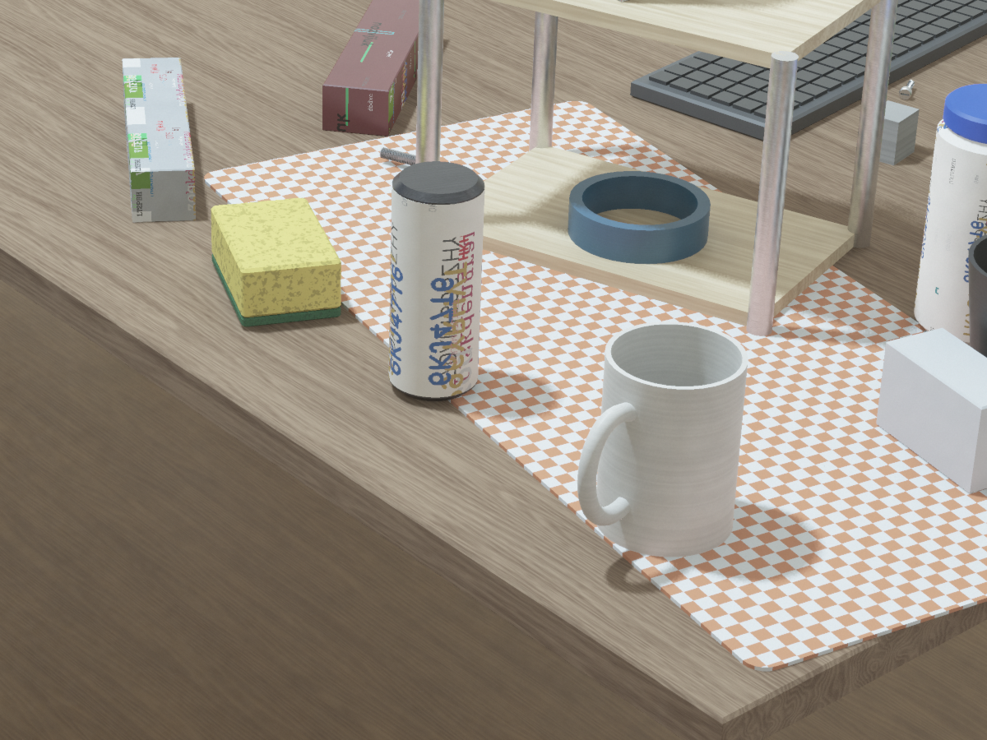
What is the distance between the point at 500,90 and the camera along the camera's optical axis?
1966 millimetres

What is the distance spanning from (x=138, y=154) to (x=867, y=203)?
485 millimetres

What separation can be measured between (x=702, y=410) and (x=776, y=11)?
35.6 centimetres

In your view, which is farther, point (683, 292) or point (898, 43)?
point (898, 43)

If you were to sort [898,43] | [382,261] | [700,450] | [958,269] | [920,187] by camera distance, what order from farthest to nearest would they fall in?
[898,43], [920,187], [382,261], [958,269], [700,450]

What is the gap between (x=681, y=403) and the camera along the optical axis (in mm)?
1352

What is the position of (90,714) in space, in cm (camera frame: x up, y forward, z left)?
(-34.1, 259.2, 39.9)

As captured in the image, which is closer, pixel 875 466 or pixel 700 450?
pixel 700 450

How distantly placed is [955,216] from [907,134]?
299mm

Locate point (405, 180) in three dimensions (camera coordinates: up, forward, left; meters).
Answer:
(0.108, 1.488, 0.050)

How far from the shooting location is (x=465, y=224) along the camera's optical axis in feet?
4.87

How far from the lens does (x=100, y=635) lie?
2.71 metres

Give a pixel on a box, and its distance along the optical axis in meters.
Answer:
(158, 141), 1.767 meters

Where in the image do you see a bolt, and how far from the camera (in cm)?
[906,90], 197.1 cm

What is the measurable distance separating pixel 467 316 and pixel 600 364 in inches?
4.29

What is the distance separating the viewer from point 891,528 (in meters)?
1.43

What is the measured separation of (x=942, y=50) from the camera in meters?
2.05

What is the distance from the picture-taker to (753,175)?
72.60 inches

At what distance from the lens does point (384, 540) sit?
289.2 centimetres
